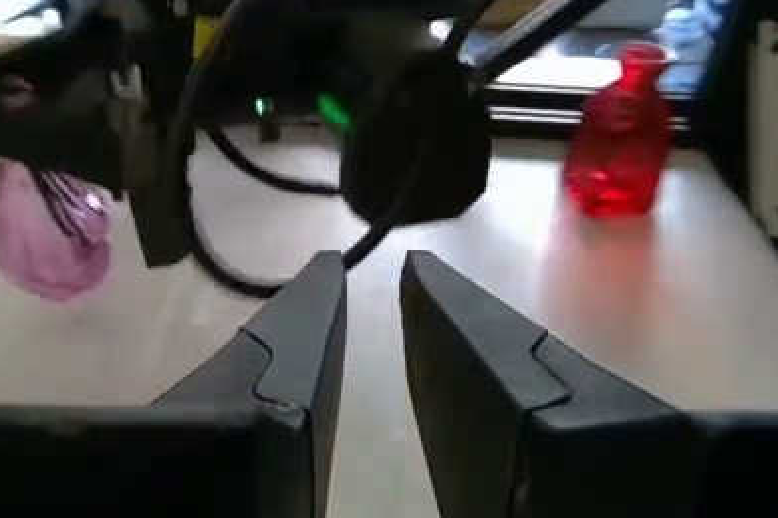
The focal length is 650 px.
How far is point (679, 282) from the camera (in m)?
0.39
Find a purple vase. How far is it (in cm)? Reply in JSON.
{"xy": [52, 255], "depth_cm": 31.4}
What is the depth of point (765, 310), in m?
0.37
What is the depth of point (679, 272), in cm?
40.1
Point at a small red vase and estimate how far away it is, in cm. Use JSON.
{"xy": [616, 155], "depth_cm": 43.8}
